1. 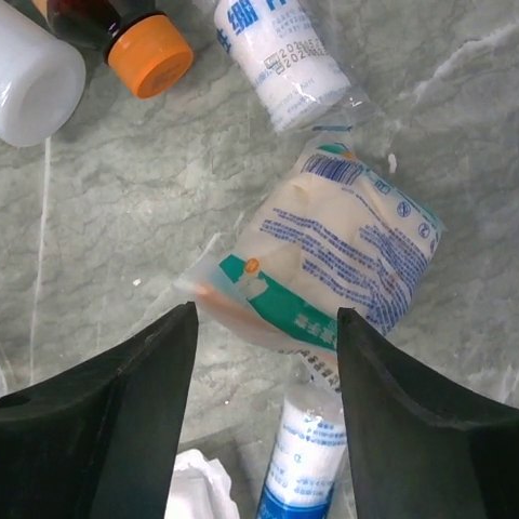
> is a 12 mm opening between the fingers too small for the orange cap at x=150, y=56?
Yep
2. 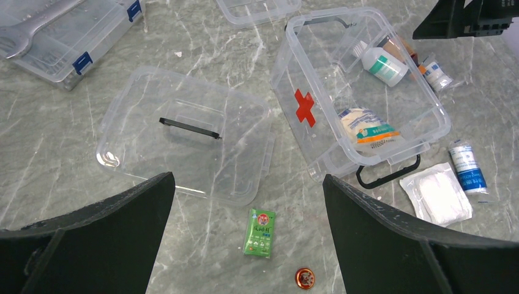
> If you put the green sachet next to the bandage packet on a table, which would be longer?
The bandage packet
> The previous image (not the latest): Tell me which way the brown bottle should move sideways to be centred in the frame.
Right
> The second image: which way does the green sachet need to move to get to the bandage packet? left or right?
Right
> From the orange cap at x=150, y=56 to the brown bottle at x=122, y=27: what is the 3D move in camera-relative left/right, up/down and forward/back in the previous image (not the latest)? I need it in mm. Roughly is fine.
Left: 9 mm, up: 10 mm, back: 2 mm
